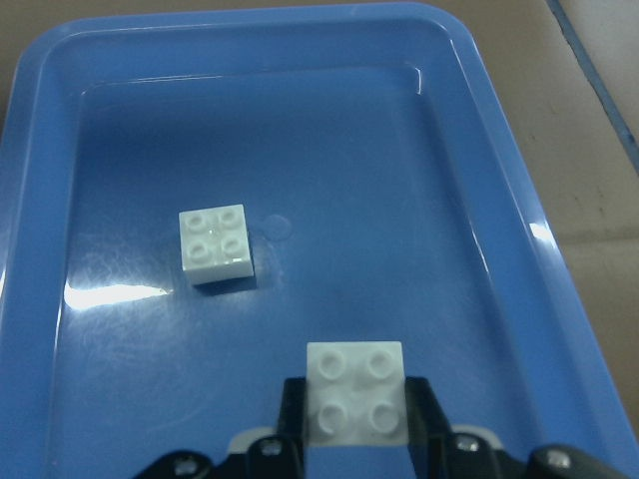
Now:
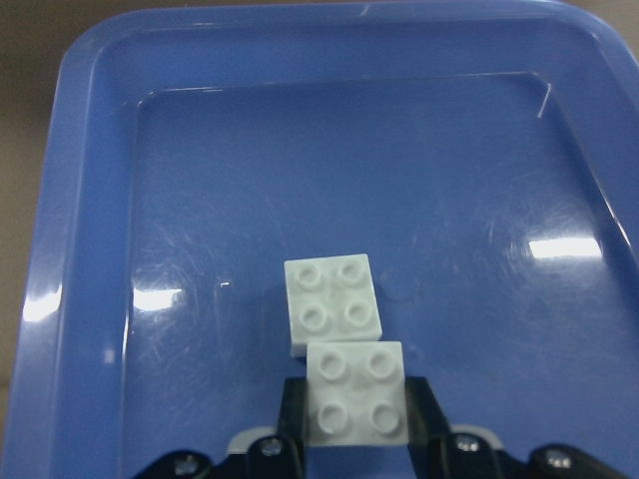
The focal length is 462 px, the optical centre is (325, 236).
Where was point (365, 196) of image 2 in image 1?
[258, 163]
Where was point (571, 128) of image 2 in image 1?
[432, 105]
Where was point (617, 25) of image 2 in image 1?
[491, 17]
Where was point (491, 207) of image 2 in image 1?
[357, 169]
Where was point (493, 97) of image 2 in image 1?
[372, 82]
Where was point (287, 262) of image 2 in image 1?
[180, 214]
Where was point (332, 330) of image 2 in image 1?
[212, 259]
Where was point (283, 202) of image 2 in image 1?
[192, 169]
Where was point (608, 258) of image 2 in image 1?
[445, 207]
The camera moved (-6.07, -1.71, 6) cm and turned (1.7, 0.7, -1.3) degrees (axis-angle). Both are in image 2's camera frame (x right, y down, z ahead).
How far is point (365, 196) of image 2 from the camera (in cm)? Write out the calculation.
In image 1: (258, 163)
Lens distortion: small
With the camera's turn undone = (258, 163) rotated by (-1.7, -0.7, 1.3) degrees = (254, 175)
Disparity in x = 254 - 365 = -111 px
Pixels from centre = 254 - 325 = -71 px
Depth = (focal length * move right - pixels from centre * move ahead) / disparity = (462 * (-6.07) - (-71) * 6) / (-111) = (-2804.34 - (-426)) / (-111) = -2378.34 / (-111) = 21.4 cm
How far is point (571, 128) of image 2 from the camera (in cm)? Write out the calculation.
In image 1: (432, 105)
Lens distortion: small
With the camera's turn undone = (432, 105) rotated by (-1.7, -0.7, 1.3) degrees = (428, 122)
Disparity in x = 428 - 571 = -143 px
Pixels from centre = 428 - 325 = 103 px
Depth = (focal length * move right - pixels from centre * move ahead) / disparity = (462 * (-6.07) - 103 * 6) / (-143) = (-2804.34 - 618) / (-143) = -3422.34 / (-143) = 23.9 cm
